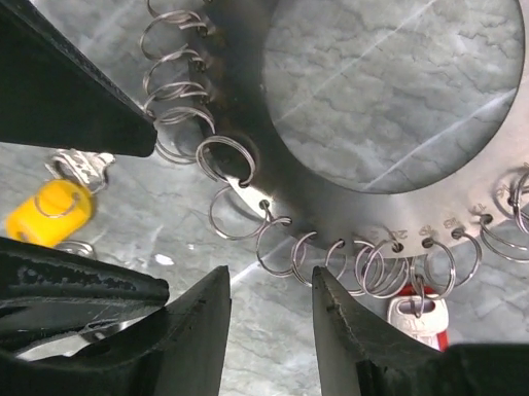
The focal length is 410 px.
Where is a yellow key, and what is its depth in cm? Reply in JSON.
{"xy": [60, 210], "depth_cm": 17.1}
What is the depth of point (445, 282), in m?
0.167
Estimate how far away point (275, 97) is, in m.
0.148
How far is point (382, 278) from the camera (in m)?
0.170
